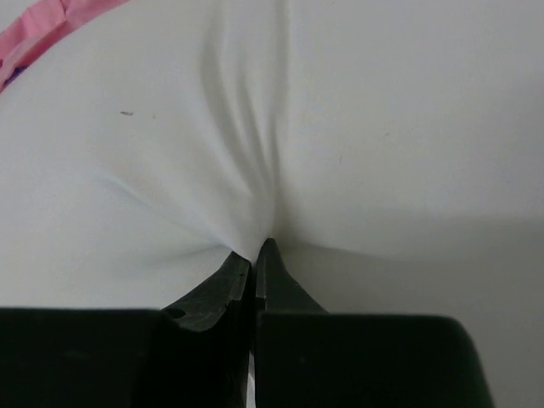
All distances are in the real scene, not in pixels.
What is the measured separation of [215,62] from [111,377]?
7.06 inches

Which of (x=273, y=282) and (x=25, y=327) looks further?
(x=273, y=282)

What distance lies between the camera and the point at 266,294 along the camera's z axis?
88mm

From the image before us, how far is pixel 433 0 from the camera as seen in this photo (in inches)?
6.35

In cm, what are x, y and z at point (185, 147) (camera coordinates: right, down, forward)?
(-4.4, -2.9, 18.5)

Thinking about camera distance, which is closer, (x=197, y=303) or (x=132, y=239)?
(x=197, y=303)

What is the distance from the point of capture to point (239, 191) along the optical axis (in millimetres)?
178

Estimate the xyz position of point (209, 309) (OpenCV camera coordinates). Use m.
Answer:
(-0.013, 0.022, 0.078)

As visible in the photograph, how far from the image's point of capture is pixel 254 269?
0.367 ft

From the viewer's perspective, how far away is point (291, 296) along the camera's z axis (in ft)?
0.283

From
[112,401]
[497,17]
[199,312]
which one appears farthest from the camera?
[497,17]

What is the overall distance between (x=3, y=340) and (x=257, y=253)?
0.312ft

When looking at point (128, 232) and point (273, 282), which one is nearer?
point (273, 282)

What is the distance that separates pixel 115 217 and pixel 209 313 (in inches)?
5.94

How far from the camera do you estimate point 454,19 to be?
16.0 cm

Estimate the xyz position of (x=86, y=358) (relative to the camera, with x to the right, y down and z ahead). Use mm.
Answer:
(-16, 13, 31)

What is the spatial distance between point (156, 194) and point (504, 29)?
179 millimetres

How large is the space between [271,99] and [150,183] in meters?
0.077

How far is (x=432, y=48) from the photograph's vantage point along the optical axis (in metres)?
0.159

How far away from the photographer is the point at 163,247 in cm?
19.8

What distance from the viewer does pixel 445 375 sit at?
0.099 feet

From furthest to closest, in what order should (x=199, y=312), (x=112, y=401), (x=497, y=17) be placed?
(x=497, y=17) → (x=199, y=312) → (x=112, y=401)
